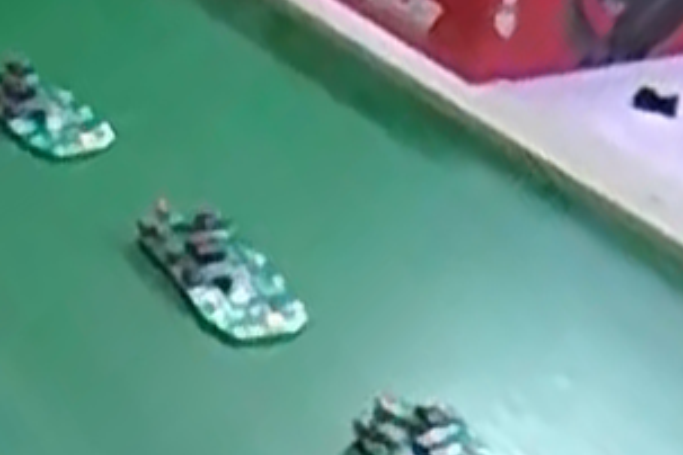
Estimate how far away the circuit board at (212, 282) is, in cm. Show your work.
Edge pixels: (160, 200), (280, 341)
True span ≈ 8.0 cm
Span in pixels = √((280 - 160)² + (341 - 200)²) = 185 px
Focal length ≈ 1770 px
Distance from the camera = focal length · true span / span in pixels = 1770 · 8.0 / 185 = 76.5 cm
